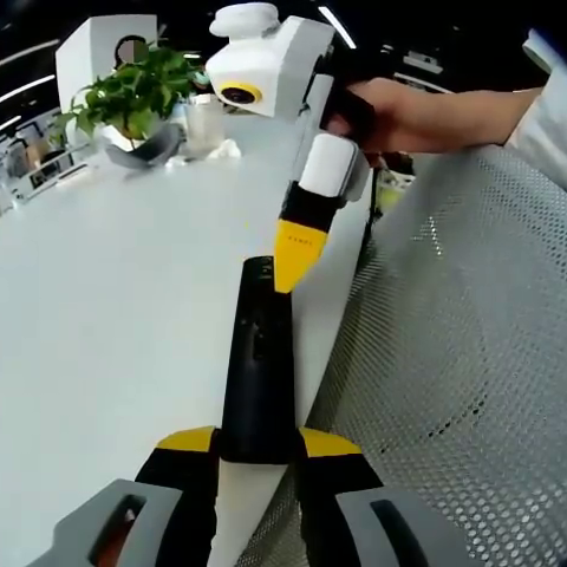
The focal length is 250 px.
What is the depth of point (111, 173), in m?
0.479
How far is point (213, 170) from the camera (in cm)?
39.6
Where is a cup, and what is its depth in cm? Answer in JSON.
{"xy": [204, 122], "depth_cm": 42.0}
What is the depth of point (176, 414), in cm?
13.1
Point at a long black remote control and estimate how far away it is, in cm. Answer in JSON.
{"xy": [254, 343], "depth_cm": 14.3}
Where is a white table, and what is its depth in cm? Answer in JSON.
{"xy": [83, 307], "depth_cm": 19.0}
